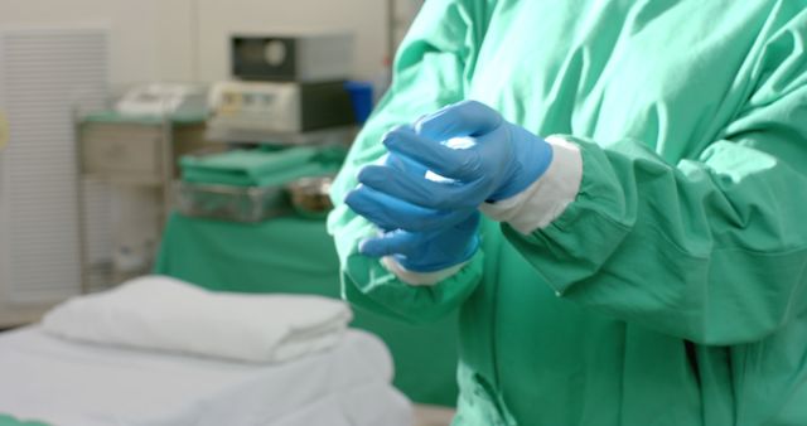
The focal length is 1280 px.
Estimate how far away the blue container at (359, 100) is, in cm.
389.6
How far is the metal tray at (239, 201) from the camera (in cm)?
340.8
